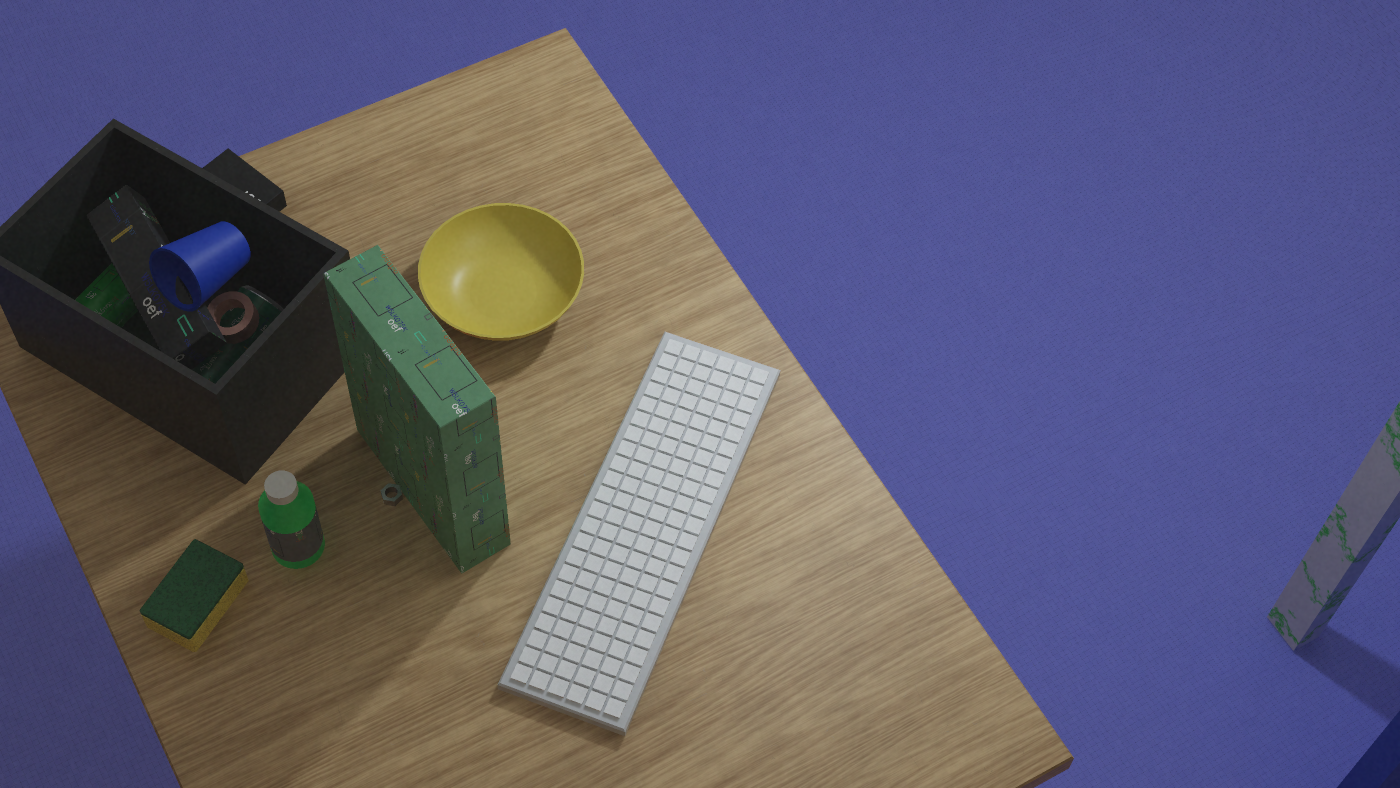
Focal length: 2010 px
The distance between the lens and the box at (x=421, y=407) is six feet.
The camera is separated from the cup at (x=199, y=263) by six feet.
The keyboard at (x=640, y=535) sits seven feet from the camera.
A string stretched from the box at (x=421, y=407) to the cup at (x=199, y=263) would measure one foot.
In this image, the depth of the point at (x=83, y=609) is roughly ten feet.
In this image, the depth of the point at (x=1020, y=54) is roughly twelve feet.
